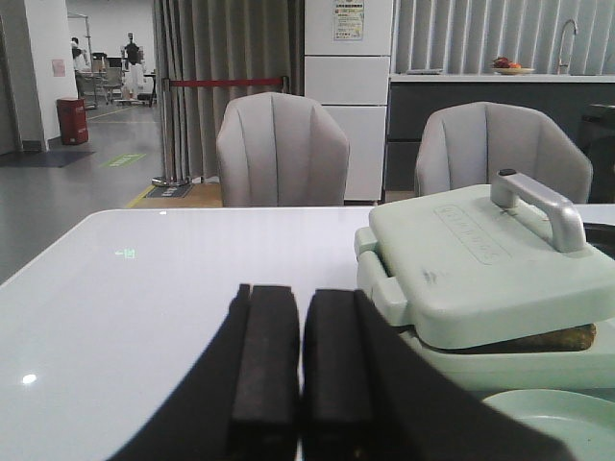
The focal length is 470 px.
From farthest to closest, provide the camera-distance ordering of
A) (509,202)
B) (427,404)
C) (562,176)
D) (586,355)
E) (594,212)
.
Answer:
1. (562,176)
2. (594,212)
3. (509,202)
4. (586,355)
5. (427,404)

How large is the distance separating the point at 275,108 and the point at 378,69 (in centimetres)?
162.6

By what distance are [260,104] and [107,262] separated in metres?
1.185

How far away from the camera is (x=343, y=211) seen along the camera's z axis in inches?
35.13

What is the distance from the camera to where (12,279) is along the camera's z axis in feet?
2.003

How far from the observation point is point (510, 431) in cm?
6.2

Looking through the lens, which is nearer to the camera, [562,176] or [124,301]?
[124,301]

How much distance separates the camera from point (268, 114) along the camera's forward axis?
1757 mm

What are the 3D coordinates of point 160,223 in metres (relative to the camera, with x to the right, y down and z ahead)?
(-0.257, 0.025, 0.823)

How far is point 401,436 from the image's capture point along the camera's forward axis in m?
0.064

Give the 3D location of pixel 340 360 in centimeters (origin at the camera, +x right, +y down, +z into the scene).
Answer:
(0.6, 2.9, 9.0)

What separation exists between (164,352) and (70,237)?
392 mm

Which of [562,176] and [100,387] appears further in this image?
[562,176]

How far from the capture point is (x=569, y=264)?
37.7 cm

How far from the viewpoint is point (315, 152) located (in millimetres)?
1748

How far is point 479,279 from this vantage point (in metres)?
0.383

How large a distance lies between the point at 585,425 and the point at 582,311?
0.091m

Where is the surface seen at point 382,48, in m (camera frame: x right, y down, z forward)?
(0.494, -1.064, 3.133)

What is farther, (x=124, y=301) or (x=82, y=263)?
(x=82, y=263)

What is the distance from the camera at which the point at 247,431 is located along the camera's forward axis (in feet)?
0.236

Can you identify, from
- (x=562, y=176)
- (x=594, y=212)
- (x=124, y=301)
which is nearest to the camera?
(x=124, y=301)

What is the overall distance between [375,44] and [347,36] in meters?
0.193

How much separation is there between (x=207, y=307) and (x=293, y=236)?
248mm
